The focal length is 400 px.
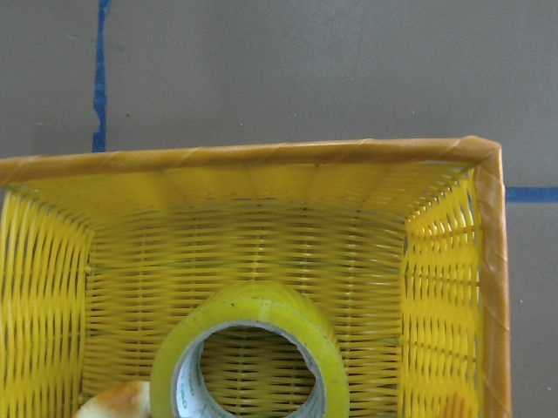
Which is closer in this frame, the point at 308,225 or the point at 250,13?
the point at 308,225

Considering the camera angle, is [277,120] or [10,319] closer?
[10,319]

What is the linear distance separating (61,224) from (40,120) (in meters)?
0.092

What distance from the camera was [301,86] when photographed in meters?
0.283

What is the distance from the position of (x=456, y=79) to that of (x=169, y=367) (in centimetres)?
25.6

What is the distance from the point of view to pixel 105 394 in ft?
0.815

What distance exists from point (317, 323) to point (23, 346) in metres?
0.174

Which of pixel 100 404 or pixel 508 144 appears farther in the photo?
pixel 508 144

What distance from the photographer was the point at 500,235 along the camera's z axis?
203 millimetres

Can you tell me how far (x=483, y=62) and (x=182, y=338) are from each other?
0.261 meters

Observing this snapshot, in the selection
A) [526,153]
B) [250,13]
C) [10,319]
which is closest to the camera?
[10,319]

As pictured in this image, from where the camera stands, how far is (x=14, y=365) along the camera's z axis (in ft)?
0.759

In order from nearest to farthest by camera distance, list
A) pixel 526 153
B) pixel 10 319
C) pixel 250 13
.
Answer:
pixel 10 319
pixel 526 153
pixel 250 13

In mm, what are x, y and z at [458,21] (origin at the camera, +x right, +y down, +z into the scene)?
(122, -128, 276)

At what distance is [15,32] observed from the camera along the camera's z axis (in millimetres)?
303

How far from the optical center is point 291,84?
0.283 meters

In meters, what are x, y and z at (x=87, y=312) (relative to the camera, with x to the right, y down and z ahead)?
(-0.131, 0.071, 0.274)

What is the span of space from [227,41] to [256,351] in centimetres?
21.6

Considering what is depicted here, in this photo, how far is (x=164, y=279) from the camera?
27.2cm

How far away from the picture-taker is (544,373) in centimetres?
25.9

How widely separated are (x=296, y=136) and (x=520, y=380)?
21.9 cm

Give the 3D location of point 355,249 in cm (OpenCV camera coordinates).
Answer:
(4.9, 2.7, 26.4)

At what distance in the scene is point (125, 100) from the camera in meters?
0.293
